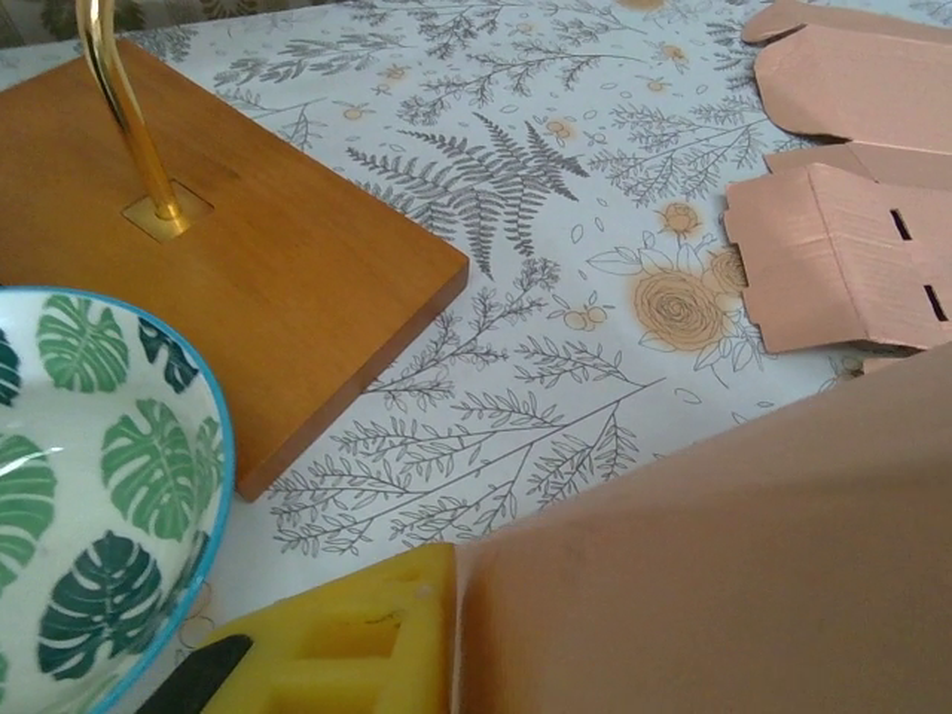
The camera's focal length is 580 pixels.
Sideways direction to move the gripper away from the leaf-patterned bowl seen at (116,446)?
Answer: Right
Seen from the wrist camera, is moving the cardboard seen at (844,252) toward the leaf-patterned bowl seen at (116,446) a move to the right or to the left?
Answer: Left
When the leaf-patterned bowl seen at (116,446) is moved to the cardboard seen at (844,252), is the motion up or down in the image?
Answer: Up
